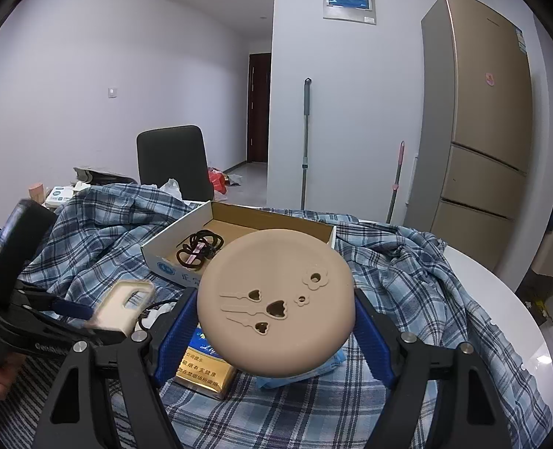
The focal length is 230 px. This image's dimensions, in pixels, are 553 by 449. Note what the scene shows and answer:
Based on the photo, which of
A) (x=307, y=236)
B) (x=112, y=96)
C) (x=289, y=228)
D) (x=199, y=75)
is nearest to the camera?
(x=307, y=236)

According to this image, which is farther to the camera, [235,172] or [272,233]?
[235,172]

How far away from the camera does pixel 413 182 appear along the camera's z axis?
123.0cm

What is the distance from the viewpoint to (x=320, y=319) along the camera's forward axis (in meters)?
0.093

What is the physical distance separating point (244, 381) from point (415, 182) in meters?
1.415

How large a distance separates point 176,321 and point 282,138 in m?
1.407

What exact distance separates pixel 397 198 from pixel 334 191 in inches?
16.61

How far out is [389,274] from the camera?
0.929 ft

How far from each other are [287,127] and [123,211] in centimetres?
118.5

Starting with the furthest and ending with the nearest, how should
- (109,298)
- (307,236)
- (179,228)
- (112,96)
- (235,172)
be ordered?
1. (235,172)
2. (112,96)
3. (179,228)
4. (109,298)
5. (307,236)

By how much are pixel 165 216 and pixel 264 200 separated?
87.66 inches

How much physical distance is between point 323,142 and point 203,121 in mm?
2003

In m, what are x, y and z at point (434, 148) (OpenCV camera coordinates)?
(0.795, -0.389, 0.886)

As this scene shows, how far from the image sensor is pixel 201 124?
8.616ft

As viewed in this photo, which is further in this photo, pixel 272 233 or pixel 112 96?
pixel 112 96

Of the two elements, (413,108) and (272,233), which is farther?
(413,108)

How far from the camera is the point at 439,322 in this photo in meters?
0.185

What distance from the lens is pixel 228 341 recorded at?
8.7 centimetres

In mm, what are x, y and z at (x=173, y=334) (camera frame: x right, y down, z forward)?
(-42, 44, 77)

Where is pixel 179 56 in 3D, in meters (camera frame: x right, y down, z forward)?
(-1.048, -1.867, 1.818)

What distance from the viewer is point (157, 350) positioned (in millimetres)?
65

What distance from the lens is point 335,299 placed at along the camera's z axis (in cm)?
9.8

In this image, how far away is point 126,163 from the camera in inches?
64.31
